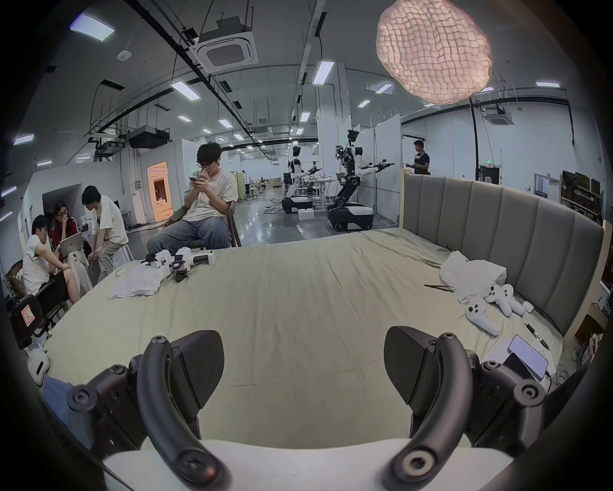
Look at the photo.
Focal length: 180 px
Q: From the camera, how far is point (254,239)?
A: roughly 2.74 m
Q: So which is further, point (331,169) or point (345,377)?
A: point (331,169)
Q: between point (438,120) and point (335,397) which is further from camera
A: point (438,120)
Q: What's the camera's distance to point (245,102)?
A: roughly 5.42 m
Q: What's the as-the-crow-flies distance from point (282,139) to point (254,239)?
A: roughly 5.89 m
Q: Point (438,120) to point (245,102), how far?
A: roughly 7.52 m
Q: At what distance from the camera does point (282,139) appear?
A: roughly 6.71 m
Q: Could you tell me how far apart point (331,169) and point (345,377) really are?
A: roughly 5.79 m
